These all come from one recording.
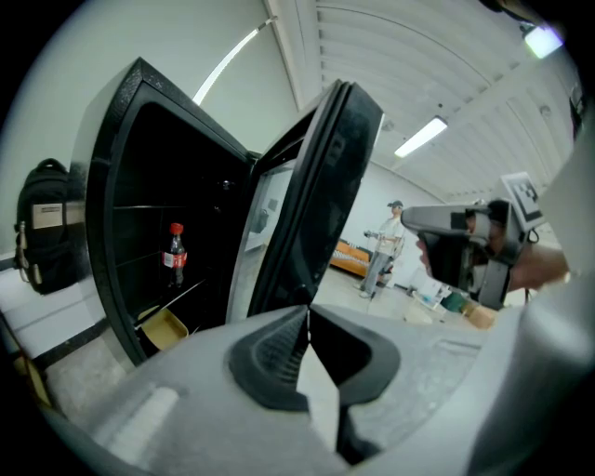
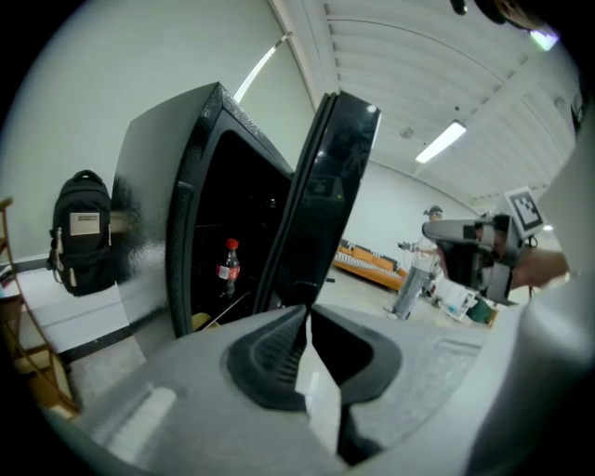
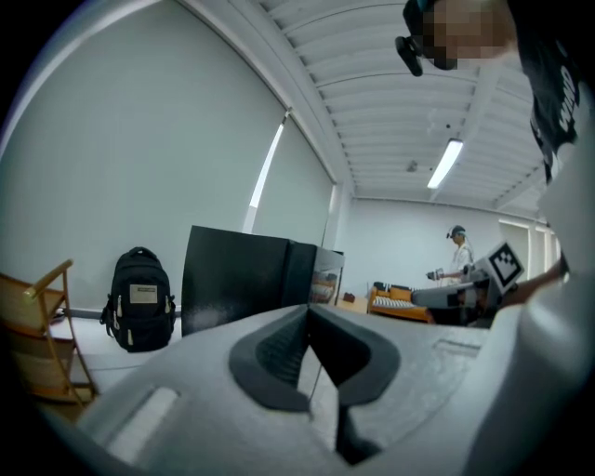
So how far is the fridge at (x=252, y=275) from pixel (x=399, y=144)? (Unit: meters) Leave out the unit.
2.59
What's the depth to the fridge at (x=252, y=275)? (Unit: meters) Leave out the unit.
0.23
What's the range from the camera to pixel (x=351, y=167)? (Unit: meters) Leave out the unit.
2.59
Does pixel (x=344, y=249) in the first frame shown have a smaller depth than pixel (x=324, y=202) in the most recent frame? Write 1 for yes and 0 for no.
0
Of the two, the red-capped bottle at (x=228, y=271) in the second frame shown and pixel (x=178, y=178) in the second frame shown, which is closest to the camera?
pixel (x=178, y=178) in the second frame shown
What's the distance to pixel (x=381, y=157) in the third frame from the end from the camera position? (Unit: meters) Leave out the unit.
2.78
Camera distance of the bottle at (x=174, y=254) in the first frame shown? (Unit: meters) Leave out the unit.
0.24
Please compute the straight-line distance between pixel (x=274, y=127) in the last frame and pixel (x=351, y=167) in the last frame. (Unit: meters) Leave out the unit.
1.90
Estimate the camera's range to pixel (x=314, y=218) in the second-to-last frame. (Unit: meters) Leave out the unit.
0.10
